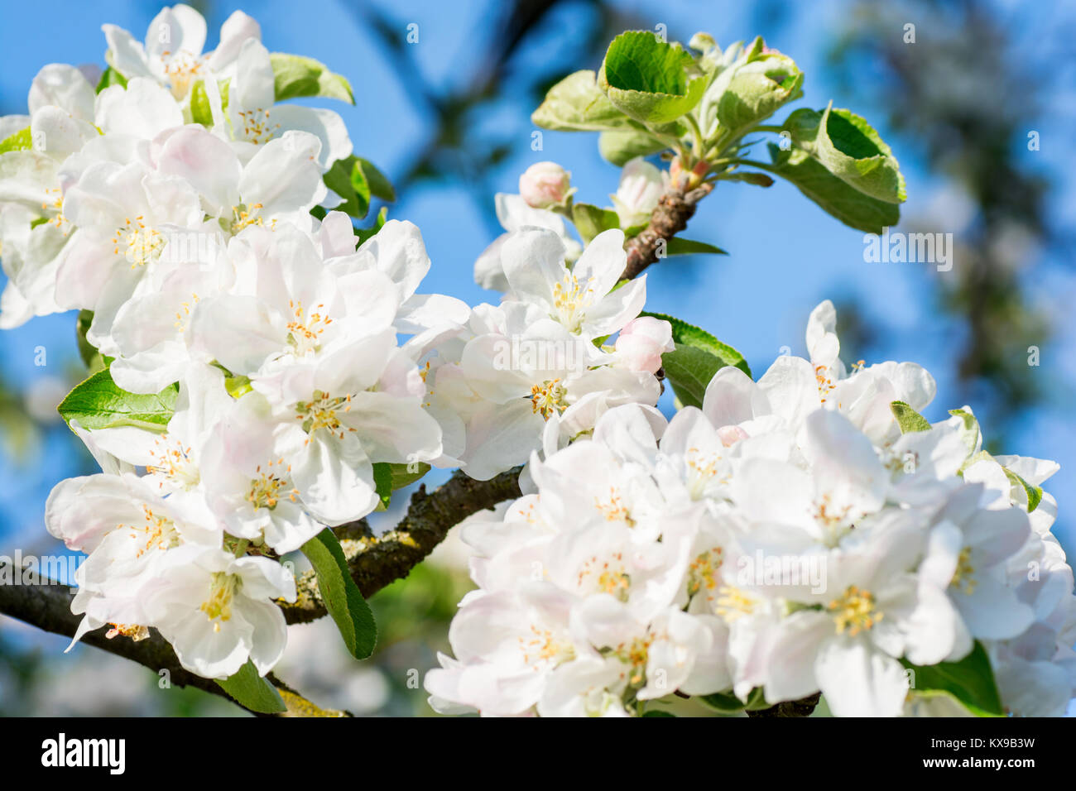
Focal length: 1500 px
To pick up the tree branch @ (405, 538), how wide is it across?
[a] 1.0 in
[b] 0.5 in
[b]
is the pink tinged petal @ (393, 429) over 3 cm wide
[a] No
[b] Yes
[a]
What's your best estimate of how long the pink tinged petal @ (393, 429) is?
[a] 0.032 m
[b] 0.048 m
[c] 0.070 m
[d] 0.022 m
[d]
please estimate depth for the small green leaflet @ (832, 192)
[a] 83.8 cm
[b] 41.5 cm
[b]
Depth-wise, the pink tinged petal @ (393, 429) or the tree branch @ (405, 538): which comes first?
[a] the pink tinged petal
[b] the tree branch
[a]
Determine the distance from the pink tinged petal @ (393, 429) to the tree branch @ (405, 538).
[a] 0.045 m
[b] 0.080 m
[b]
